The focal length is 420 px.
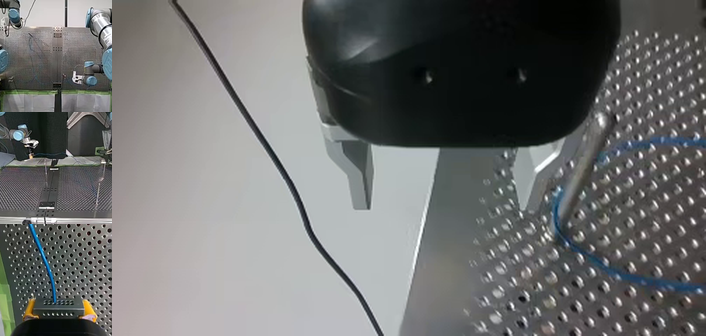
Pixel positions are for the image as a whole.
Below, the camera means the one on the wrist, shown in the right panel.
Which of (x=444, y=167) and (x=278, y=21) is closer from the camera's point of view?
(x=444, y=167)

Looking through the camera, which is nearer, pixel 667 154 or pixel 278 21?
pixel 667 154

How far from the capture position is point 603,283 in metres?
0.344

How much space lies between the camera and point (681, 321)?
324mm

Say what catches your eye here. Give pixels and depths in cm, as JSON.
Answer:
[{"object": "slim metal post", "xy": [583, 161], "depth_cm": 26.3}]

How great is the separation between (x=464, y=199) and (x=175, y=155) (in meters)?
0.343

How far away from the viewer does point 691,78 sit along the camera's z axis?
1.422 feet

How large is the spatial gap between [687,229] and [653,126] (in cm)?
10.7

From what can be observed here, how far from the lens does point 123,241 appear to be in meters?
0.450

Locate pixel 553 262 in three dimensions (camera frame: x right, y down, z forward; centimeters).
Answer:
(11.7, 6.8, 35.5)

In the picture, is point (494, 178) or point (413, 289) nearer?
point (413, 289)

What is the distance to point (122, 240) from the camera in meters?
0.452

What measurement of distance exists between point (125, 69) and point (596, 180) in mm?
600

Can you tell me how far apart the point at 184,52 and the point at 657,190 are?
0.585m

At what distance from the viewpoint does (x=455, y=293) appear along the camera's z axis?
1.149 ft

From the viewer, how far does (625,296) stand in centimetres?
33.7

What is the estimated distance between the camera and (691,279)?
0.338 m

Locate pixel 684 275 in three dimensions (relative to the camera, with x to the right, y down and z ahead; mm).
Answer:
(216, 75, 342)
